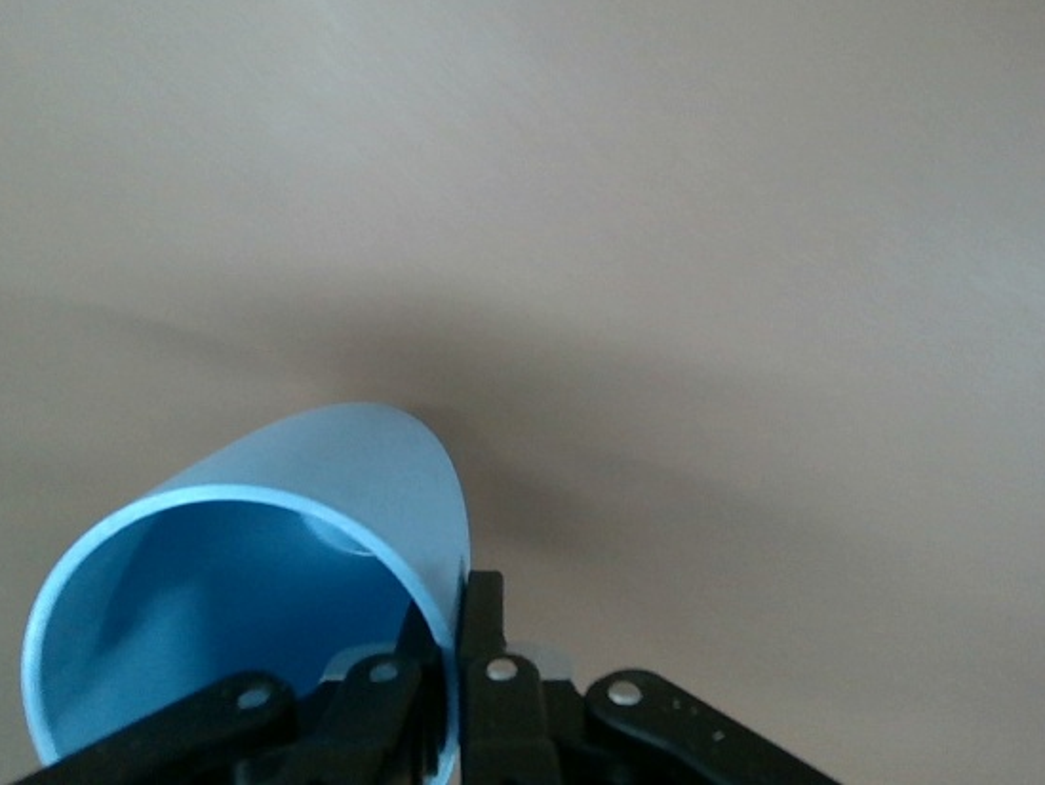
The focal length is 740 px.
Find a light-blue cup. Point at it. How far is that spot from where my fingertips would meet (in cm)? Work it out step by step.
Where the fingertips would meet: at (458, 615), depth ≈ 16.4 cm
Light-blue cup: at (284, 555), depth ≈ 22.1 cm
Forward = object depth − fingertip depth = 22.1 − 16.4 = 5.7 cm
Right of the fingertips ≈ -5.6 cm
Down from the fingertips ≈ 0.4 cm
Straight-line distance = √(forward² + right² + down²) = √(5.7² + (-5.6)² + 0.4²) = 8.0 cm
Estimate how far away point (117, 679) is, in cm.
15.5
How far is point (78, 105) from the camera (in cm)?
24.6
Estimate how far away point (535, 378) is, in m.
0.284
